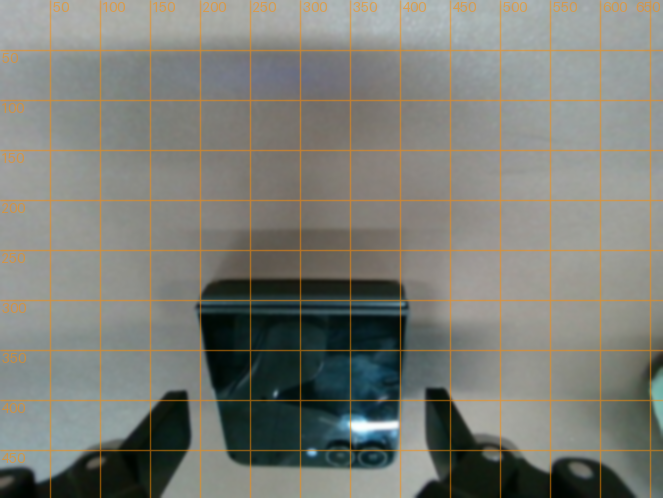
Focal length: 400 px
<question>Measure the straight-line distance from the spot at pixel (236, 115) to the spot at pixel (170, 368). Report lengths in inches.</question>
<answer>4.2 in</answer>
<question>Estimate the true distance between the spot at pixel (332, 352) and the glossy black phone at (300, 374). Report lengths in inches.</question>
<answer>0.6 in</answer>
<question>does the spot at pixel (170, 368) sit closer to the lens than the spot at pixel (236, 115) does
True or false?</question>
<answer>False</answer>
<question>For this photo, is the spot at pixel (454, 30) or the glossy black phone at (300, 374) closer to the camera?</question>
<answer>The spot at pixel (454, 30)</answer>
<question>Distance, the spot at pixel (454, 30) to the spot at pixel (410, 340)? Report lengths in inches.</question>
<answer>4.2 in</answer>
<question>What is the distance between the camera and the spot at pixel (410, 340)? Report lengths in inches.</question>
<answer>6.2 in</answer>
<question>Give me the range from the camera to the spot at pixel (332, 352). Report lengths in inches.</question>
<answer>5.6 in</answer>
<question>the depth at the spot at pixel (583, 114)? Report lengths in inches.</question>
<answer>4.7 in</answer>
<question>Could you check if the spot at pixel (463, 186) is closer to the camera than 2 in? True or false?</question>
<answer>False</answer>
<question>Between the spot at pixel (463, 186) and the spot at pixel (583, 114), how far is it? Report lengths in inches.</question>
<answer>1.6 in</answer>
